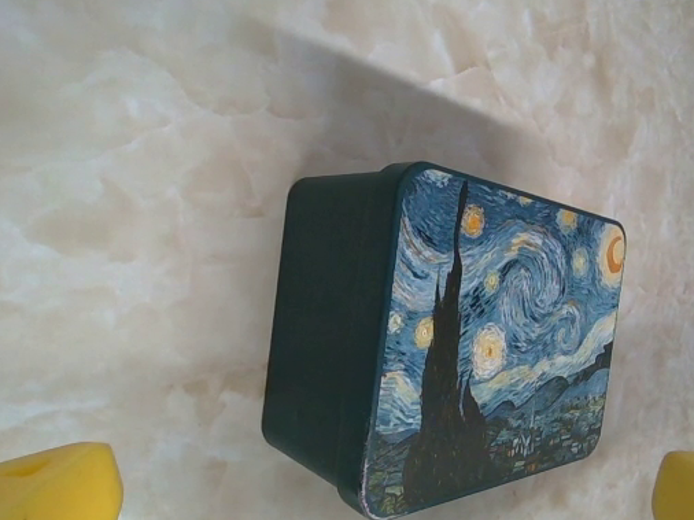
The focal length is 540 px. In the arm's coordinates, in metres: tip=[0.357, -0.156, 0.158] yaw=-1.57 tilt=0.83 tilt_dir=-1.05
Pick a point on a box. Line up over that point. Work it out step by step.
Box: at (502, 342)
Going straight down, the gripper lands at: (119, 346)
Gap right in the image ≈ 0.128 m
Gap up in the image ≈ -0.004 m
Image right, in the arm's axes = (cos(yaw), sin(yaw)) = (cos(-1.57), sin(-1.57)) = (0.001, -1.000)
Image up, in the arm's axes = (-sin(yaw), cos(yaw)) = (1.000, 0.001)
Move = gap right * image right + gap up * image up = 0.128 * (0.001, -1.000) + (-0.004) * (1.000, 0.001) = (-0.004, -0.128) m
Goal = tip + move = (0.357, -0.156) + (-0.004, -0.128) = (0.353, -0.284) m
Distance to move = sqrt((-0.004)^2 + (-0.128)^2) = 0.128 m
Lined up to begin with (within 0.02 m)? 0.128 >= 0.02, so no
